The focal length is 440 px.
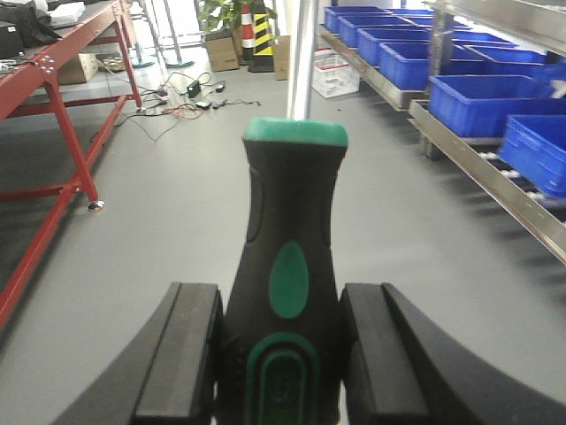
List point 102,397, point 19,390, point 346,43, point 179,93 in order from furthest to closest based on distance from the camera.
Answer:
point 179,93
point 346,43
point 19,390
point 102,397

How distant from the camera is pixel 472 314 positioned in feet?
4.881

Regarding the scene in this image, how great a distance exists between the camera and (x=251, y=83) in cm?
373.6

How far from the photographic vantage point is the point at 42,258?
194.7cm

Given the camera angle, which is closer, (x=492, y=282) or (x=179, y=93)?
(x=492, y=282)

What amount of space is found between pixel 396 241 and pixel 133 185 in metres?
1.449

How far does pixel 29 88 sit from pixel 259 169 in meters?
1.869

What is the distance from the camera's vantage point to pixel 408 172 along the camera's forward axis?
7.518ft

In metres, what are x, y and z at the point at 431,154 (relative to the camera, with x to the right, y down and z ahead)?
(0.794, -0.236, 2.338)

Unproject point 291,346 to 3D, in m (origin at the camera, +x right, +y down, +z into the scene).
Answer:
(0.002, 0.033, 0.099)

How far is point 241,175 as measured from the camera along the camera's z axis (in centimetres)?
242.0

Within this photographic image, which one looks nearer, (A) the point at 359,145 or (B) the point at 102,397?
(B) the point at 102,397

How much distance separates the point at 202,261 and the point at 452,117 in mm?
1203

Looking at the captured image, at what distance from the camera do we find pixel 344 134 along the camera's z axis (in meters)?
0.102

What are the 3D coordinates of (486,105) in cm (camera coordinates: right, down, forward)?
(79.9, -36.3, 172.1)

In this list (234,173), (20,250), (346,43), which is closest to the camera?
(20,250)

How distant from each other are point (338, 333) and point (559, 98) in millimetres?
2029

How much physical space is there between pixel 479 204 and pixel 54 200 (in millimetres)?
2133

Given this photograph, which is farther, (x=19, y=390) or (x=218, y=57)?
(x=218, y=57)

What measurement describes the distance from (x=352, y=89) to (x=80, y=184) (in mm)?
2029

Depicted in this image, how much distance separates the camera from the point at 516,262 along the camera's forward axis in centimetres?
167.3

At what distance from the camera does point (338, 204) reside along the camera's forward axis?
6.871 ft

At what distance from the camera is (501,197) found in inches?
59.74
